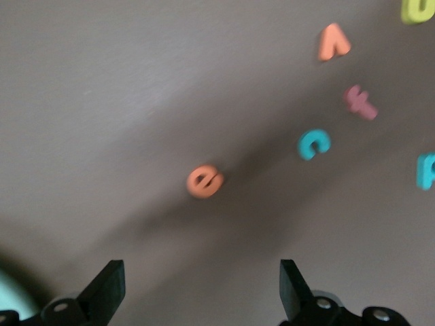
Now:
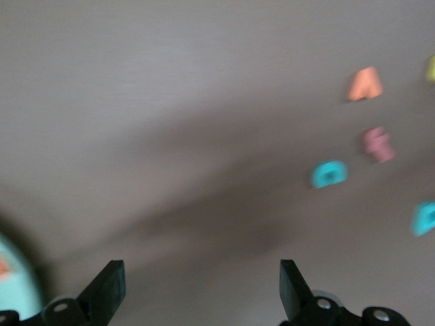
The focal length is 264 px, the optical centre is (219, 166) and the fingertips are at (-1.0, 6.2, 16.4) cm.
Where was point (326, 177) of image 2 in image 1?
[313, 147]
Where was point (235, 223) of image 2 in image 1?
[232, 212]
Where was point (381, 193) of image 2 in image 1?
[374, 154]
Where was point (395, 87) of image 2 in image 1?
[365, 39]
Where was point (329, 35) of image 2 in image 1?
out of view
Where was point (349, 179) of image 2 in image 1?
[337, 145]
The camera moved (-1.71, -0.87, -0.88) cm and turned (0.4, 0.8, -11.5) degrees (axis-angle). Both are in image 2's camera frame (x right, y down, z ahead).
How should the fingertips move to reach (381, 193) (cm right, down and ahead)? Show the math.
Match in image 1: (374, 154)
Lens distortion: small
With the camera's turn undone = (374, 154) rotated by (-0.4, -0.8, 11.5) degrees = (368, 186)
Shift in x = 368 - 381 = -13 px
Pixels from centre = 368 - 219 = 149 px
Depth = (focal length · move right - pixels from centre · move ahead) / shift = (264 · (-1.71) - 149 · (-0.88)) / (-13) = (-451.44 - (-131.12)) / (-13) = -320.32 / (-13) = 24.6 cm
Right of the camera ≈ 15.3 cm
Down from the camera ≈ 2.6 cm
From the fingertips = (right, down, depth) - fingertips = (15.3, 2.6, 24.6) - (-1.0, 6.2, 16.4) = (16.3, -3.6, 8.2) cm
Between the fingers? no
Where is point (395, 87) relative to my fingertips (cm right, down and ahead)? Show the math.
Match in image 1: (365, 39)
Lens distortion: small
With the camera's turn undone = (365, 39) rotated by (-0.4, -0.8, 11.5) degrees = (382, 73)
Shift in y = 73 - 87 = -14 px
Pixels from centre = 73 - 166 = -93 px
Depth = (focal length · move down - pixels from centre · move ahead) / shift = (264 · (-0.87) - (-93) · (-0.88)) / (-14) = (-229.68 - 81.84) / (-14) = -311.52 / (-14) = 22.3 cm
Right of the camera ≈ 15.1 cm
Down from the camera ≈ -6.7 cm
From the fingertips = (right, down, depth) - fingertips = (15.1, -6.7, 22.3) - (-1.0, 6.2, 16.4) = (16.1, -12.9, 5.9) cm
Between the fingers? no
